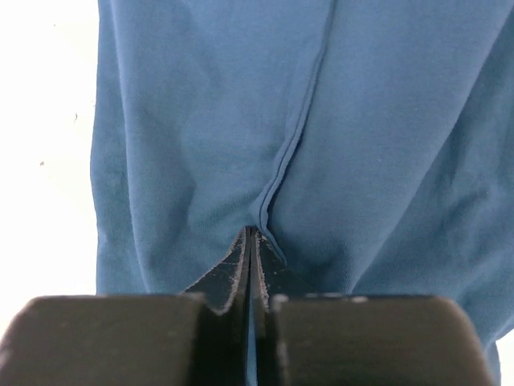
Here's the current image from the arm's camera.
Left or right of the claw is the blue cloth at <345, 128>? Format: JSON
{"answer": "right"}
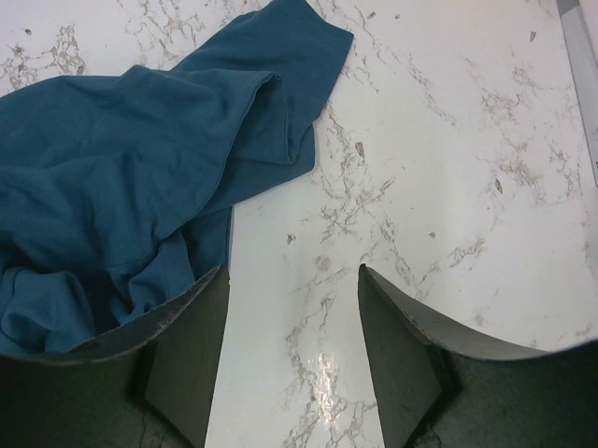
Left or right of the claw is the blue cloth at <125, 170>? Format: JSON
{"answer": "left"}
